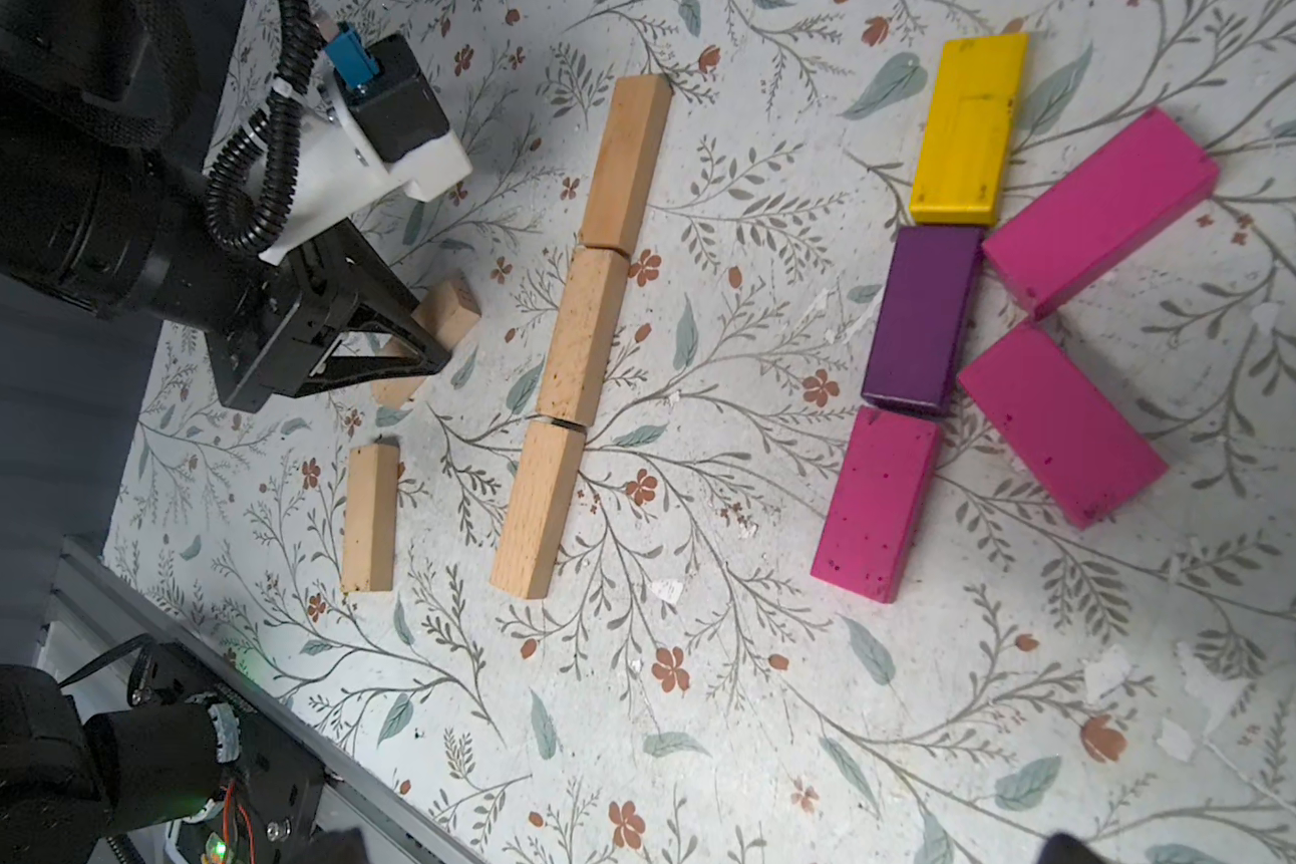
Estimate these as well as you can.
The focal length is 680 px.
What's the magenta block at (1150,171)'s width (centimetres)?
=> 3.1 centimeters
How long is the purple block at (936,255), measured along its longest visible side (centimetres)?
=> 6.2 centimeters
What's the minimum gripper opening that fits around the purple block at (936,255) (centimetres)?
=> 2.9 centimeters
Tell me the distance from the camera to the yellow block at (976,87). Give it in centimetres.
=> 23.6 centimeters
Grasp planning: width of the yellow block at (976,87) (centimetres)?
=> 2.8 centimeters
